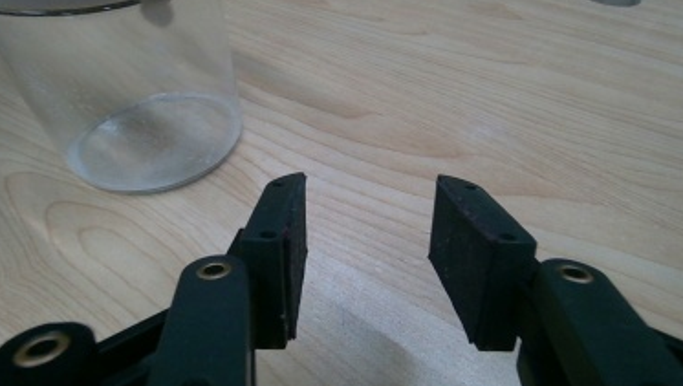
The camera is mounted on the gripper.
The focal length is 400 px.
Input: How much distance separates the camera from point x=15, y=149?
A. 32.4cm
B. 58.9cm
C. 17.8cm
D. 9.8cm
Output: C
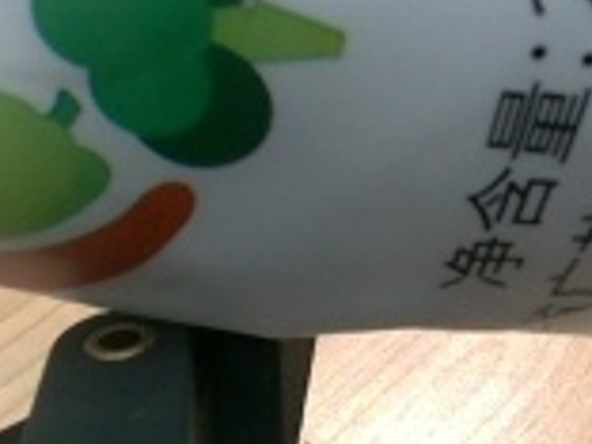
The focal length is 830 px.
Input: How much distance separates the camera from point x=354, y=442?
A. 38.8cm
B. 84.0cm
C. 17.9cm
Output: C
